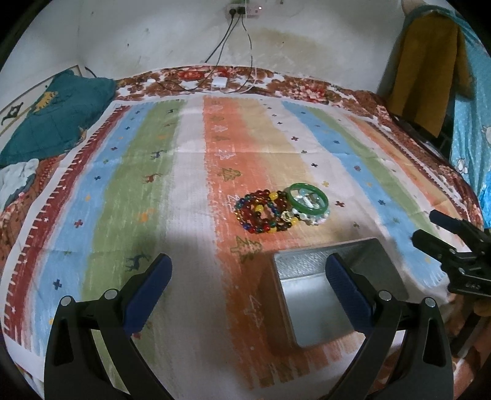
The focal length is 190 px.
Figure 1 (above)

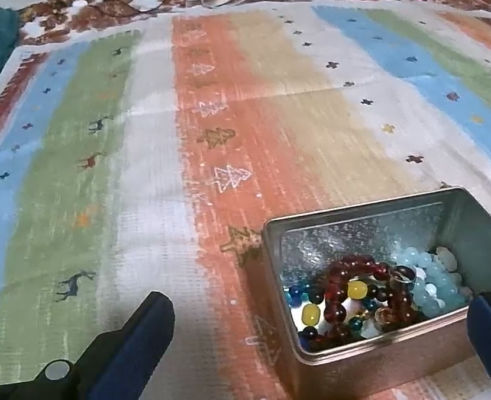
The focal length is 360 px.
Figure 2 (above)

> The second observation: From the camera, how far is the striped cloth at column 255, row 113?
42.1cm
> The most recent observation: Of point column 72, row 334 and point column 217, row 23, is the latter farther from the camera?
yes
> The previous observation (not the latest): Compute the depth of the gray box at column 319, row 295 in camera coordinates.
20.1cm
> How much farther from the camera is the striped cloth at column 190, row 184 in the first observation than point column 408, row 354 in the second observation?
15.3cm
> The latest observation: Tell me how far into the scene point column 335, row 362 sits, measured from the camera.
14.0cm
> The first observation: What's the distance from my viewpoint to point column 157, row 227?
23.7cm
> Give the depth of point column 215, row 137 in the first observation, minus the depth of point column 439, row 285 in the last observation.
21.4cm
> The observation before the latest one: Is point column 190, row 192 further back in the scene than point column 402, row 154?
no
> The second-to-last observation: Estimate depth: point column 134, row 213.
24.7cm
